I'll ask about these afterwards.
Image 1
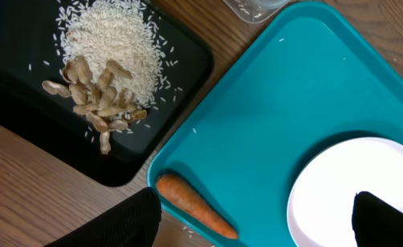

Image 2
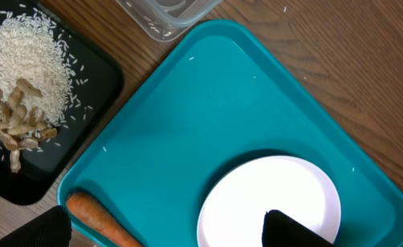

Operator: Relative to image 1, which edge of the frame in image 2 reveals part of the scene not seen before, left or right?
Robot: Right
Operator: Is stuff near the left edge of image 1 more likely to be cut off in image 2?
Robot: Yes
